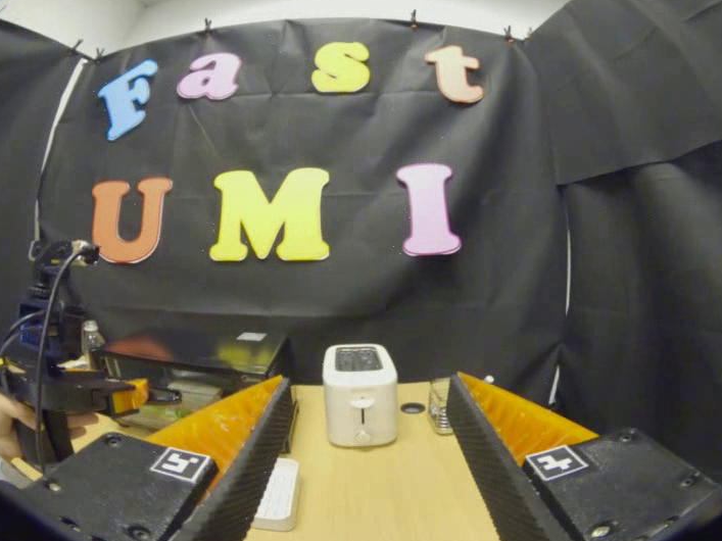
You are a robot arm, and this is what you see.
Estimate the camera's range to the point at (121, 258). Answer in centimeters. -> 81.0
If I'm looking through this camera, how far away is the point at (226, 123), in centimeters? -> 87.1
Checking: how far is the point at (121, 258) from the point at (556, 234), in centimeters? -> 137.0
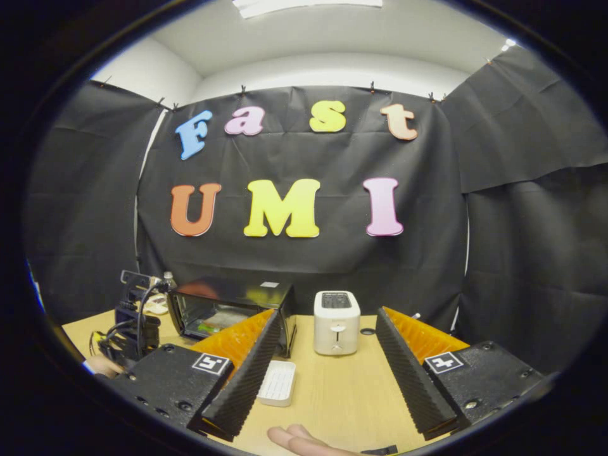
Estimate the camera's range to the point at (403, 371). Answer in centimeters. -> 6.8
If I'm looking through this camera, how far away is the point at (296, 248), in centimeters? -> 89.8
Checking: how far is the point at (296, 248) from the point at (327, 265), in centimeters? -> 16.2
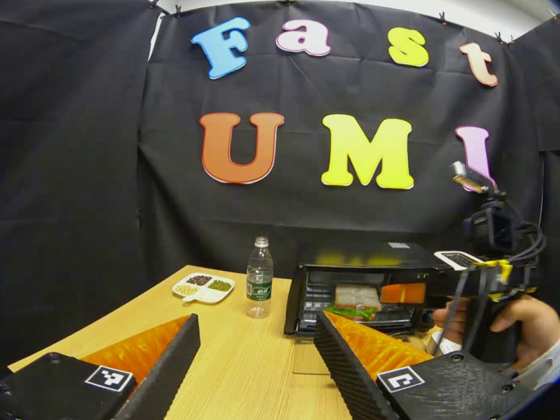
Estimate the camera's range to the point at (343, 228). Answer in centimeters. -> 86.1
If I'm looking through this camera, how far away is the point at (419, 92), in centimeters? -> 81.4
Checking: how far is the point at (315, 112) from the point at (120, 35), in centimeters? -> 81.5
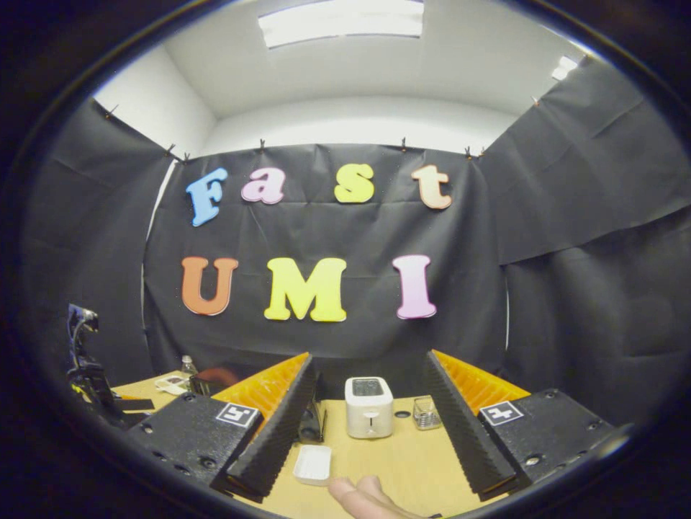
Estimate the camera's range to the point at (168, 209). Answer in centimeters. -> 93.2
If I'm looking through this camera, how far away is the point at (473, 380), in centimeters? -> 9.0
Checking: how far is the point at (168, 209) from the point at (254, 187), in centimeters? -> 51.4
